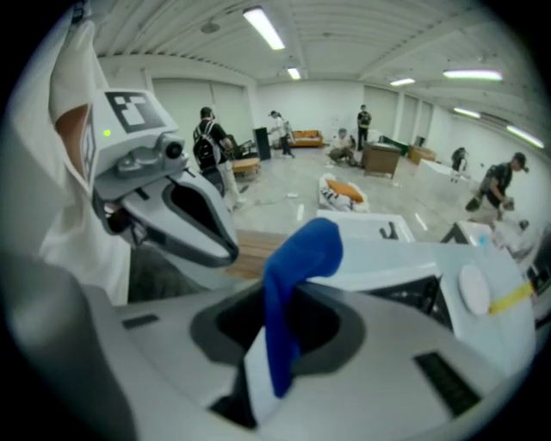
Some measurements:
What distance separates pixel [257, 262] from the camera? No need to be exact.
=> Looks like 132 cm.
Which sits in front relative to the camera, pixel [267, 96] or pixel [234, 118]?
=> That would be pixel [234, 118].
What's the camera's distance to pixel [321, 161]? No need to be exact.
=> That's 352 cm.
